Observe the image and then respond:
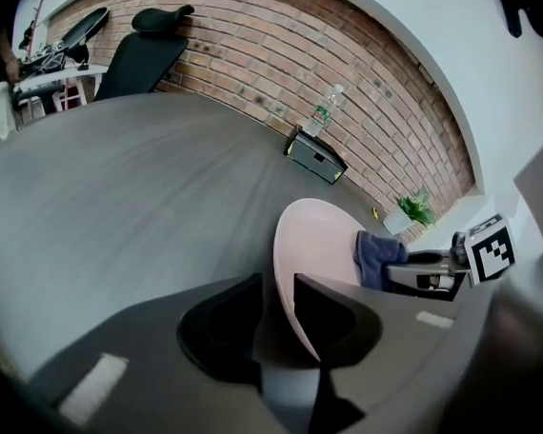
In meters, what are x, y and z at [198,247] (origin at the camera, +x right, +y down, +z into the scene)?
(-0.069, 0.030, 0.128)

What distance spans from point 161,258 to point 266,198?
165 mm

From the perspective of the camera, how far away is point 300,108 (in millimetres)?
505

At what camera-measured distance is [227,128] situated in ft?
1.130

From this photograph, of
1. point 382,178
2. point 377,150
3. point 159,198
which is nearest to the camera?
point 159,198

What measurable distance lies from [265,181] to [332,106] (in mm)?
460

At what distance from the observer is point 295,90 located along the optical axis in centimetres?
46.1

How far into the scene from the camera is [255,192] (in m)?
0.225

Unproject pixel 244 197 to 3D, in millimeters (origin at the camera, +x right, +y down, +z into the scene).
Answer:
(-39, -28, 204)

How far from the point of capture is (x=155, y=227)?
0.115 meters

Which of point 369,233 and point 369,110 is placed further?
point 369,110

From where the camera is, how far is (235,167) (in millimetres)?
244

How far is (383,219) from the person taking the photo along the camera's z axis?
0.557 m

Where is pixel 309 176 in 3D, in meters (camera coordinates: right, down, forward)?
(0.110, -0.118, 0.400)

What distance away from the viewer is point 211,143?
0.257m

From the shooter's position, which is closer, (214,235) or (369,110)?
(214,235)

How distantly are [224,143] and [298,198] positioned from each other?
0.200 metres

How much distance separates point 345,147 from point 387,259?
0.588 meters

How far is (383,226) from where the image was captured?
0.487 metres

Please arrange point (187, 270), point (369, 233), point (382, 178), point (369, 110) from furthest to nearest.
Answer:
1. point (382, 178)
2. point (369, 110)
3. point (369, 233)
4. point (187, 270)

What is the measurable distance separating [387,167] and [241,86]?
812mm

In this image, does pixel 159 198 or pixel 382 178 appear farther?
pixel 382 178

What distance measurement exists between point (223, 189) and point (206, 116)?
1.030 feet
